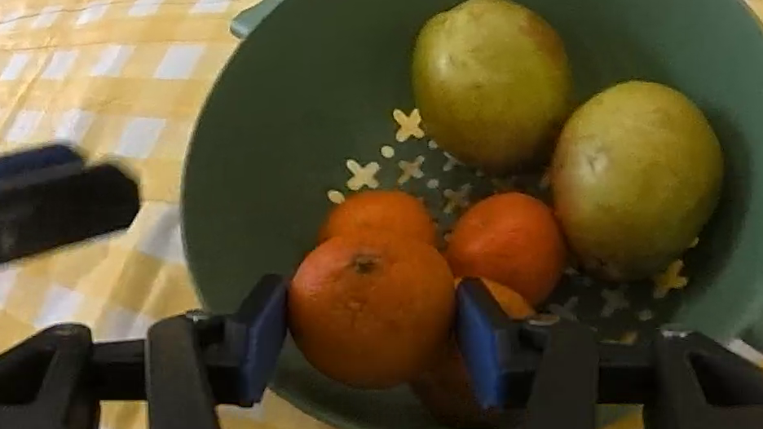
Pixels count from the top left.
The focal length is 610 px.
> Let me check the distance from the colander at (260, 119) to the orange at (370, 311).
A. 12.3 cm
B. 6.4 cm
A
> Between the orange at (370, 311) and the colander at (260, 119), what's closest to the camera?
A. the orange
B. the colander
A
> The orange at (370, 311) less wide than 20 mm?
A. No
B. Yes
A
